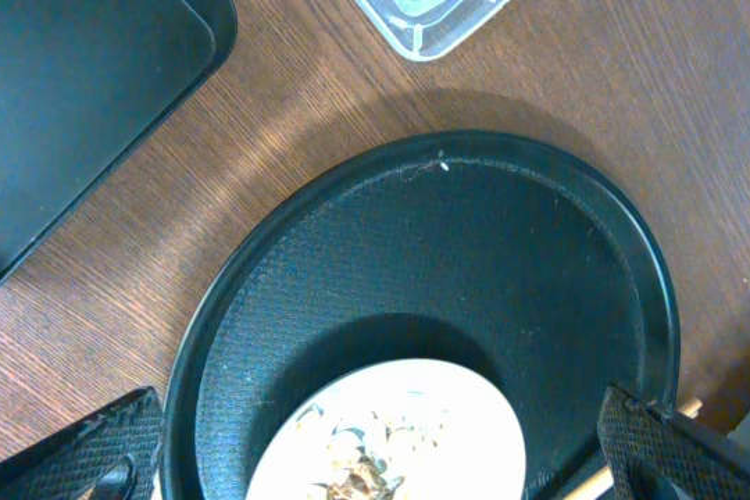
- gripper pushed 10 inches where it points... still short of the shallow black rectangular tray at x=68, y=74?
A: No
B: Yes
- A
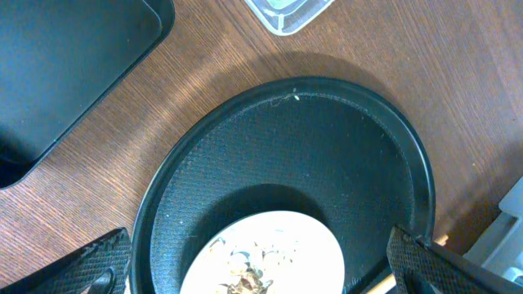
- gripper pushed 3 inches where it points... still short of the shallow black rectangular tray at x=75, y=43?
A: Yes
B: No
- A
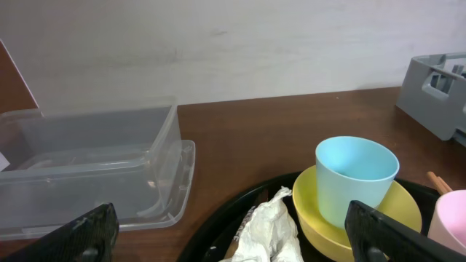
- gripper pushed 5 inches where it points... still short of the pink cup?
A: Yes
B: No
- B
